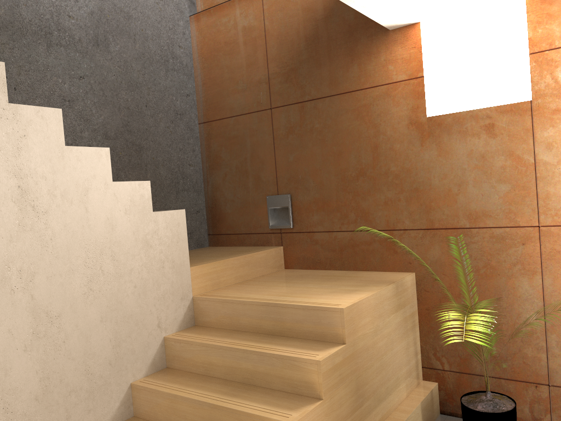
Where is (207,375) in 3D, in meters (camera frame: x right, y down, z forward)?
(-0.39, 0.89, 2.62)

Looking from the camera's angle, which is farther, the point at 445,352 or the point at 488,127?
the point at 445,352

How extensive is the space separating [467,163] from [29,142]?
241 centimetres

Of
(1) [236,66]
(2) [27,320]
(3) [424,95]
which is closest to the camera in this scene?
(2) [27,320]

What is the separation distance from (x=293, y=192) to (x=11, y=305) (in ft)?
6.93

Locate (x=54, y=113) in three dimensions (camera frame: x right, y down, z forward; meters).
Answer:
(-1.08, -0.47, 2.33)

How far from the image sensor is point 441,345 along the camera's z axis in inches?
123

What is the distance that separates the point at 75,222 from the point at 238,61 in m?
2.11

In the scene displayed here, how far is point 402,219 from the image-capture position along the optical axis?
3227mm

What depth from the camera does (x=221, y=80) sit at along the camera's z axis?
13.3 ft

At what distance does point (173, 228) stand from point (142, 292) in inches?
16.7

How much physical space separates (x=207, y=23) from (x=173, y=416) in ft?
10.2

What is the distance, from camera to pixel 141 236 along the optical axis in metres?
2.70

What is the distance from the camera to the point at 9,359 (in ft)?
6.91

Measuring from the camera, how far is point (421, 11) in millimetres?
2884

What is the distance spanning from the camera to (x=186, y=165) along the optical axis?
13.5 ft

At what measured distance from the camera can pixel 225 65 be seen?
4.02 metres

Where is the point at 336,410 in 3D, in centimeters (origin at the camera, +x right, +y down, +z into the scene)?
(26, 94, 228)

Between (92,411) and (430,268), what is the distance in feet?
6.46

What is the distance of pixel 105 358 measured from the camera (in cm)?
249

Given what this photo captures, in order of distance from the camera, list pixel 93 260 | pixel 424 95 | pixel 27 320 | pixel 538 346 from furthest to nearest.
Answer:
pixel 424 95
pixel 538 346
pixel 93 260
pixel 27 320

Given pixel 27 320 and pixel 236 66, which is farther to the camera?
pixel 236 66

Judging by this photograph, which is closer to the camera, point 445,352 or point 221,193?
point 445,352
